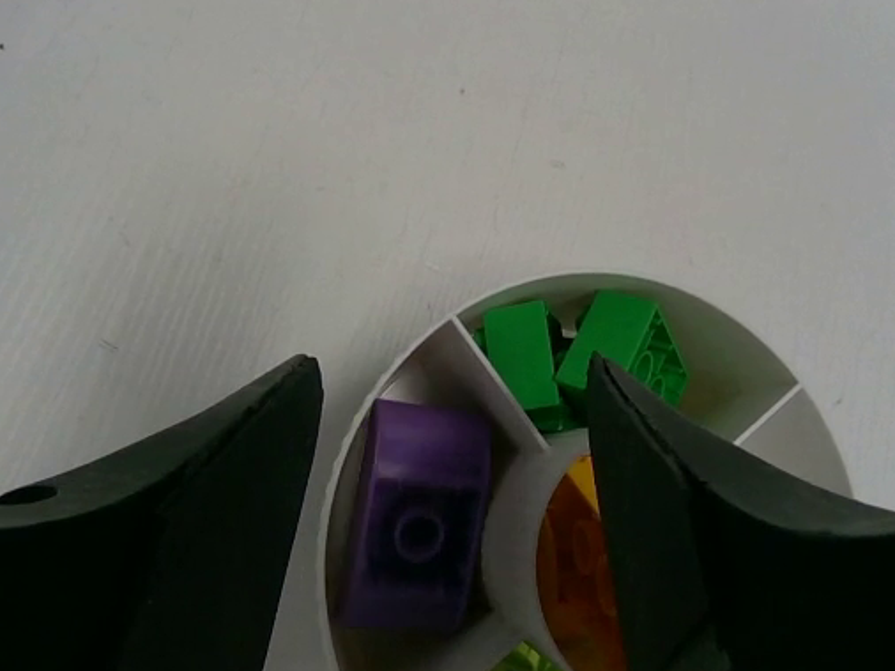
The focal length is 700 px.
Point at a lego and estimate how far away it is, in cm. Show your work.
Location: (423, 480)
Edges: (402, 627), (435, 408)
Apparent size = sqrt((435 - 402)^2 + (627 - 408)^2) = 221 px
Physical size ≈ 5.7 cm
Distance from the camera = focal length * physical size / apparent size = 700 * 5.7 / 221 = 18.1 cm
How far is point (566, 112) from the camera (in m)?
0.31
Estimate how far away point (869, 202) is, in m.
0.34
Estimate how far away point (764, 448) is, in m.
0.21
